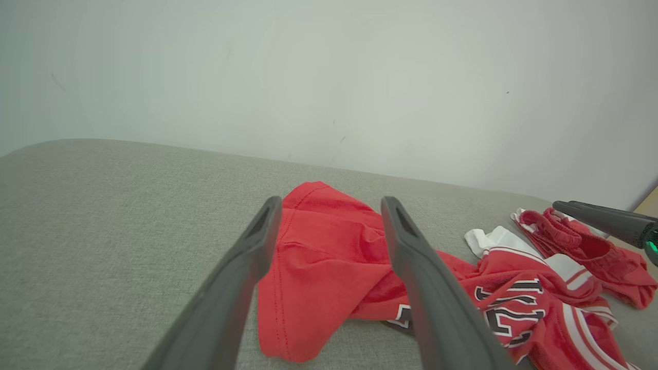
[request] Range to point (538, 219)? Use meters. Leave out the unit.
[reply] 0.363
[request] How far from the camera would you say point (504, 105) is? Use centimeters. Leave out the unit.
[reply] 61.7
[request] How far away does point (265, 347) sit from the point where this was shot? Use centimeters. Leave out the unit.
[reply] 15.5
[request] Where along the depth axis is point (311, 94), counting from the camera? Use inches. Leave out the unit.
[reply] 20.9
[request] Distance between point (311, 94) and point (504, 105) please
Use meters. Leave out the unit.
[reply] 0.485
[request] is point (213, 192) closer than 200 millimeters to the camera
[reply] No.
